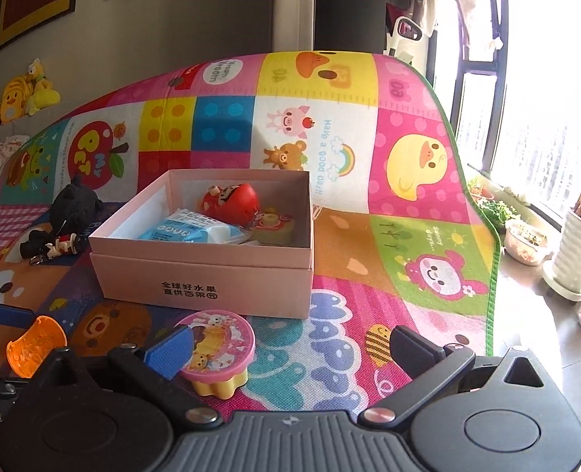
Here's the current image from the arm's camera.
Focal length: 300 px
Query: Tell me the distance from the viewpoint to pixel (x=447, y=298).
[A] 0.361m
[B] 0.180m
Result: [A]
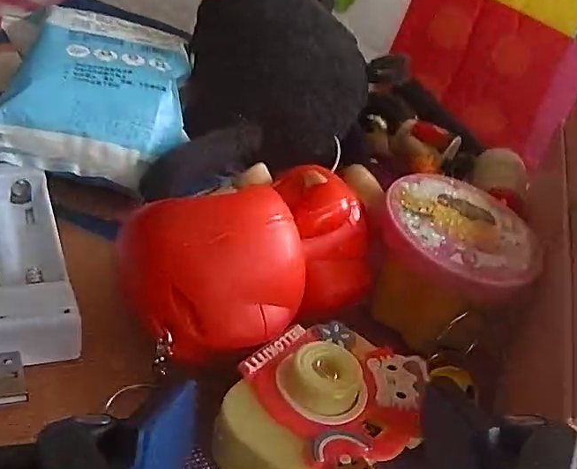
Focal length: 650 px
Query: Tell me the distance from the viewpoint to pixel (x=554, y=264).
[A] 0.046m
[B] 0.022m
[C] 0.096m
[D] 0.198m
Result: [D]
